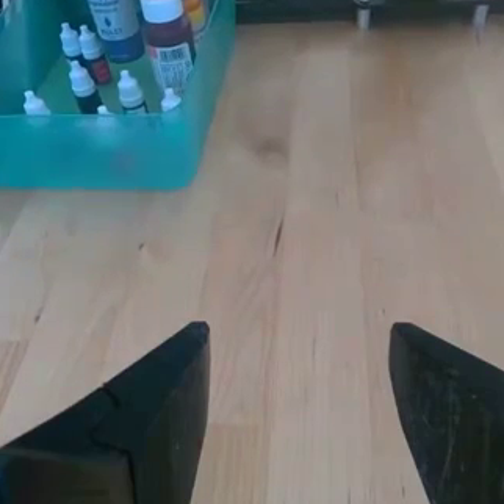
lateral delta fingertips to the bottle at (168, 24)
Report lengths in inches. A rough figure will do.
3 in to the left
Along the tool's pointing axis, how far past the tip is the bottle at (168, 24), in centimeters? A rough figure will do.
28 cm
